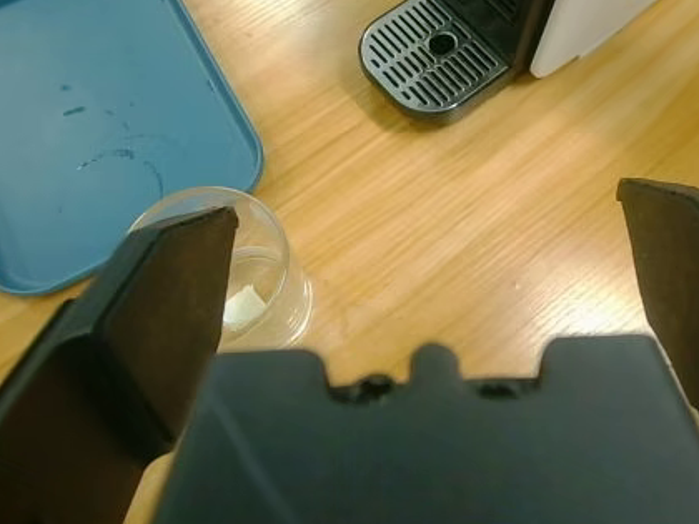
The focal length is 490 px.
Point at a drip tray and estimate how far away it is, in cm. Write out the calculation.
Location: (421, 54)
Edge pixels: (383, 16), (468, 98)
Apparent span = √((468 − 383)² + (98 − 16)²) = 118 px
True span ≈ 8.1 cm
Distance = focal length × true span / apparent span = 490 × 8.1 / 118 = 33.6 cm
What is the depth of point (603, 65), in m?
0.356
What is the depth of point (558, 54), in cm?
32.8
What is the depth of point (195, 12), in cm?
35.1
